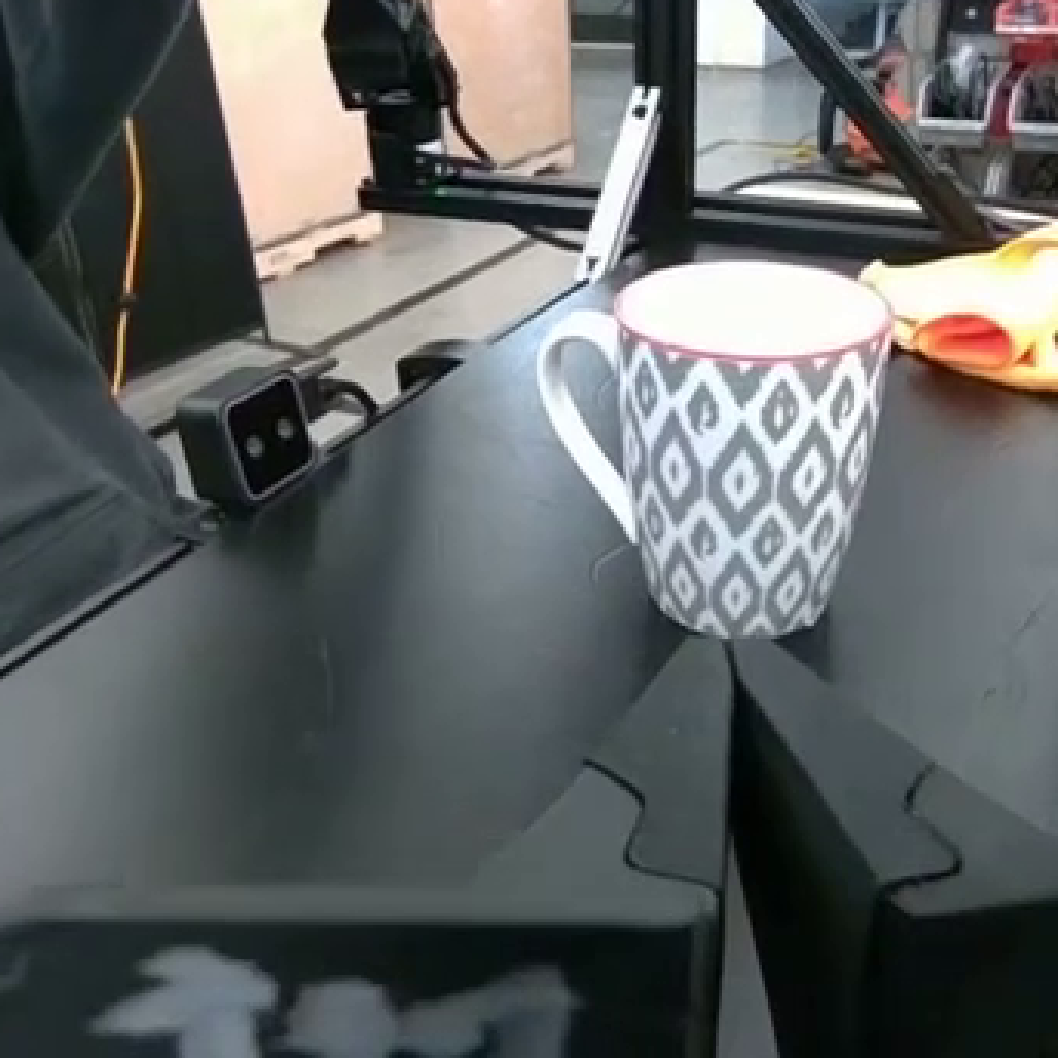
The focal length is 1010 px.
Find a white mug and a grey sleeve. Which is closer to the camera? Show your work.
White mug: pixel (738, 347), depth ≈ 27.8 cm
Grey sleeve: pixel (35, 26), depth ≈ 42.5 cm
Depths: 27.8 < 42.5
Closer: white mug
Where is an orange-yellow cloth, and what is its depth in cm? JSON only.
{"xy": [1047, 316], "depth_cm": 51.2}
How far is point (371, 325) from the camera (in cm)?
282.9
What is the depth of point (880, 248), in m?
0.692
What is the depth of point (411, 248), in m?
3.517
